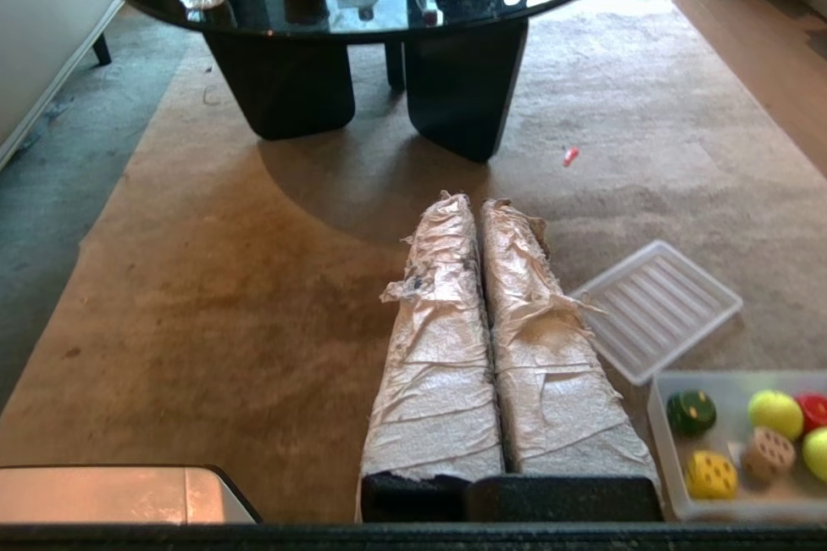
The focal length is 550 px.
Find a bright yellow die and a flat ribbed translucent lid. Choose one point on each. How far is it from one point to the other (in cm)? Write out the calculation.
Bright yellow die: pixel (711, 475), depth ≈ 71.4 cm
Flat ribbed translucent lid: pixel (659, 308), depth ≈ 95.5 cm
Difference in the image plane ≈ 19.7 cm
Depth difference = 95.5 - 71.4 = 24.1 cm
Straight-line distance = √(difference in the image plane² + depth difference²) = √(19.7² + 24.1²) = 31.1 cm
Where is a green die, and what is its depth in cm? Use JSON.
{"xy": [690, 412], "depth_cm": 77.3}
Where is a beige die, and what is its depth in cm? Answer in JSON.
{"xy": [769, 452], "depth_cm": 73.0}
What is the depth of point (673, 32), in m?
1.662
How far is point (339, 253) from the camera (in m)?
1.072
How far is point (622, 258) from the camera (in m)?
1.039
